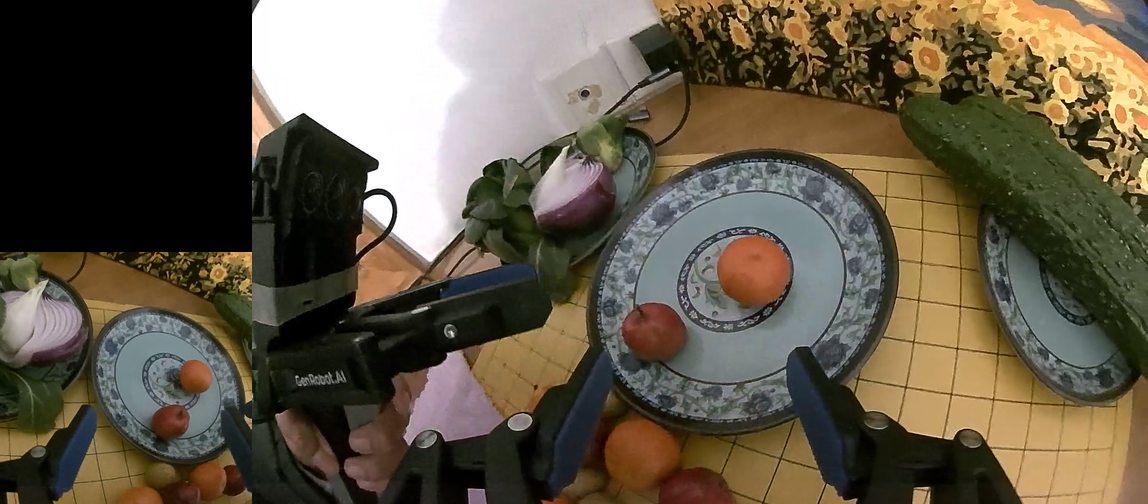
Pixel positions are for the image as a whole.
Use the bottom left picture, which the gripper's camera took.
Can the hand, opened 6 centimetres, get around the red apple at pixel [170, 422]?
yep
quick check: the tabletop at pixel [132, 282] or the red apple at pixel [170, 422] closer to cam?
red apple
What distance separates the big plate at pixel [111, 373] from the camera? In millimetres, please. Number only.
191
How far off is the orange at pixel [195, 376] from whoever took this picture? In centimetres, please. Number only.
20.4
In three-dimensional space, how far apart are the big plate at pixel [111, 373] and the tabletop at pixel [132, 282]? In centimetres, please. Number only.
16.6
